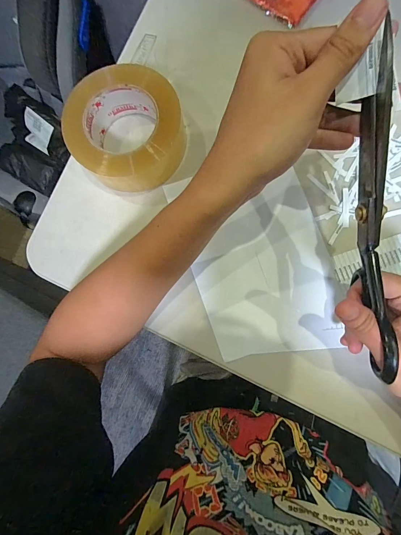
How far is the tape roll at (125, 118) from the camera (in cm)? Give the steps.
Opposite edges: (123, 63), (123, 193)
Physical span ~ 14.6 cm
Span in pixels = 193 - 63 = 130 px
Focal length ~ 280 px
Depth = focal length * physical span / span in pixels = 280 * 14.6 / 130 = 31.4 cm
